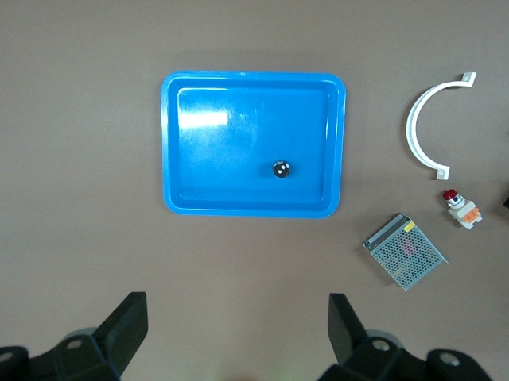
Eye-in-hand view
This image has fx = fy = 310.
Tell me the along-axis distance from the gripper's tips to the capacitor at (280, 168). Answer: 397mm in the pointing direction.
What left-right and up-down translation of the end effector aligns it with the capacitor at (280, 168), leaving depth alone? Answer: Translate 51mm to the right and 73mm up.
